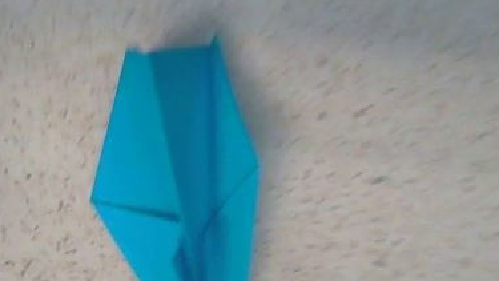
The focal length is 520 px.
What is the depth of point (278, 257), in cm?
28.4
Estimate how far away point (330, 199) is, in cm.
28.7
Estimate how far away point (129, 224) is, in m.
0.281
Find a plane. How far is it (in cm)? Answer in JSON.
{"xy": [181, 215], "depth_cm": 26.3}
